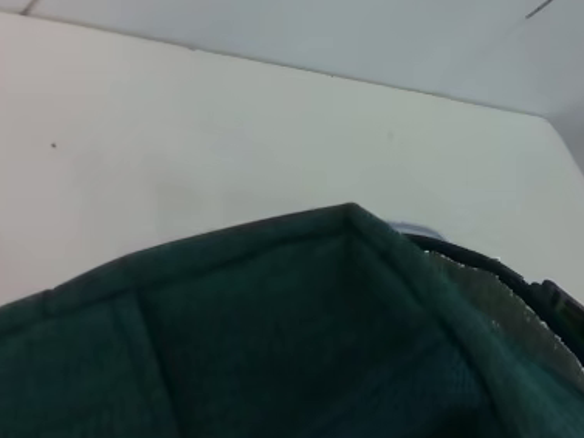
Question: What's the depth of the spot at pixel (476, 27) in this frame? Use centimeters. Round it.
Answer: 68

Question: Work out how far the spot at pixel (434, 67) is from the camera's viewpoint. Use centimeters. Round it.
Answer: 72

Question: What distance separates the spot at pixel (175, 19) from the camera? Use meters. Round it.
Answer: 0.54

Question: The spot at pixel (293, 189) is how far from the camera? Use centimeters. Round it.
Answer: 57

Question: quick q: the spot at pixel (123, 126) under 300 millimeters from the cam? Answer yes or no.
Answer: no

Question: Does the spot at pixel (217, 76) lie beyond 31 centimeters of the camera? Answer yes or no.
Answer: yes

